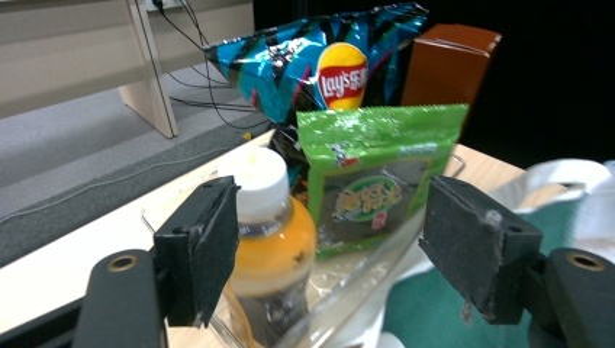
Q1. Estimate depth: the bottle at (271,245). Answer in centimetres.
A1. 14.2

Q2. Pixel (121,210) closer than pixel (261,158)? Reply YES or NO.
A2. NO

Q3. Estimate depth: pixel (121,163). Answer in centimetres.
A3. 144.9

Q4. How distant is the bottle at (271,245) from pixel (485,251), in centimetres?
A4. 9.1

Q5. Please report the distance between the lens and pixel (48,193). Answer in centimetres.
A5. 128.2

Q6. How far into the scene is pixel (264,51), counting from the camera, in centimetres?
A6. 21.7

Q7. What's the camera depth reading for pixel (174,50), in centimetres?
A7. 140.1

